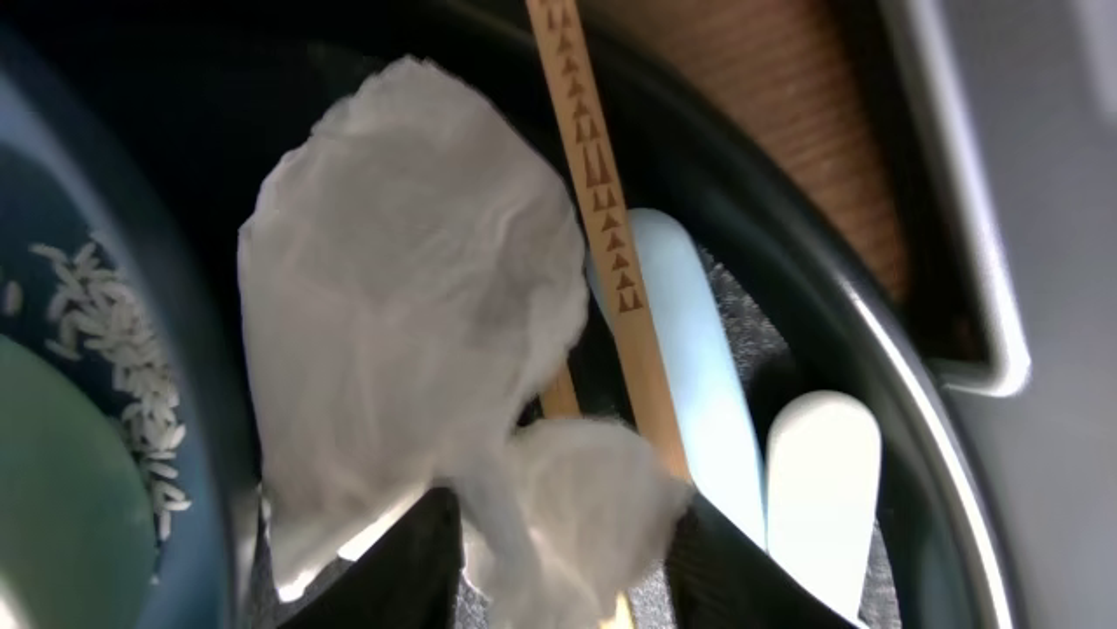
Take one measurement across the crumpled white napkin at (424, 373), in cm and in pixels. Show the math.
True size ≈ 5.6 cm
Opposite edges: (260, 442), (585, 306)
Size in the image = √((585 - 260)² + (442 - 306)²) = 352 px
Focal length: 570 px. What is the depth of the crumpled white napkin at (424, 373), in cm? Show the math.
Depth = focal length · true size / size in the image = 570 · 5.6 / 352 = 9.1 cm
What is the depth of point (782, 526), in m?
0.110
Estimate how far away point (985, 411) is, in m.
0.103
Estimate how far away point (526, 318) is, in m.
0.094
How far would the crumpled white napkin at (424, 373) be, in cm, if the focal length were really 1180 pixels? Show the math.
Depth = focal length · true size / size in the image = 1180 · 5.6 / 352 = 18.8 cm
